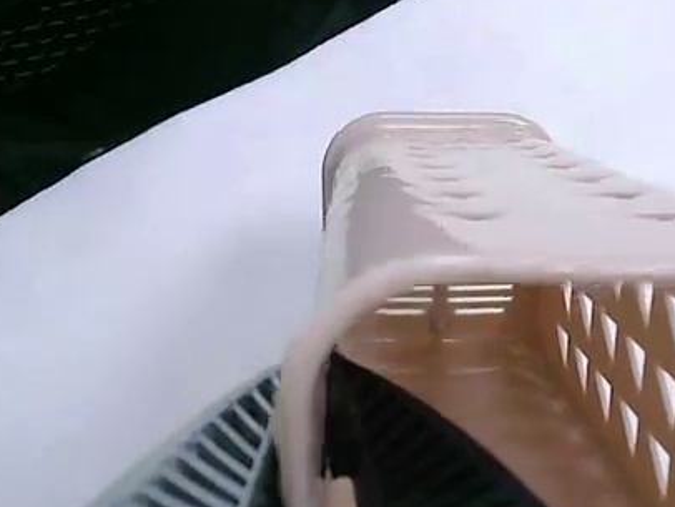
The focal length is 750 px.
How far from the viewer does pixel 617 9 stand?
12.97 inches

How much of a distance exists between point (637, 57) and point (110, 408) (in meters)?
0.269

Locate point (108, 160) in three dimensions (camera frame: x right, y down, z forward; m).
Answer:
(-0.110, -0.045, 0.364)

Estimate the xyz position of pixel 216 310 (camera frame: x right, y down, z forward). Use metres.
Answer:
(-0.051, 0.024, 0.323)

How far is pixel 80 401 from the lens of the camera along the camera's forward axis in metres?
0.322

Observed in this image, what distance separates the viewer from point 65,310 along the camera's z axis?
340 mm

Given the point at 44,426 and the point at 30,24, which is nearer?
the point at 44,426

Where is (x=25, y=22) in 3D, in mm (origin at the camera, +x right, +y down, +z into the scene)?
(-239, -177, 581)

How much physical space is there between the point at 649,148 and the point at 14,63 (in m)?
0.510

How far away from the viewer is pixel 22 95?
65.0 centimetres

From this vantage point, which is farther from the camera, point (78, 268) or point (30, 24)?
point (30, 24)

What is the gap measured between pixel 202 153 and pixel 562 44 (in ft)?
0.564

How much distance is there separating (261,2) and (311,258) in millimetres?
428

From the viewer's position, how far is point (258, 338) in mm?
314

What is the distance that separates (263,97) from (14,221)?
0.434 ft

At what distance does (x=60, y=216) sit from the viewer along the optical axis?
0.358m

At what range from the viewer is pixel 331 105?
346 millimetres

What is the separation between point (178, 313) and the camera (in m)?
0.326

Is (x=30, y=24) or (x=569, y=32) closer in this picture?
(x=569, y=32)

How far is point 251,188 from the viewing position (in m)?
0.340

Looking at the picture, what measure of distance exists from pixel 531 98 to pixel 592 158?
0.039m
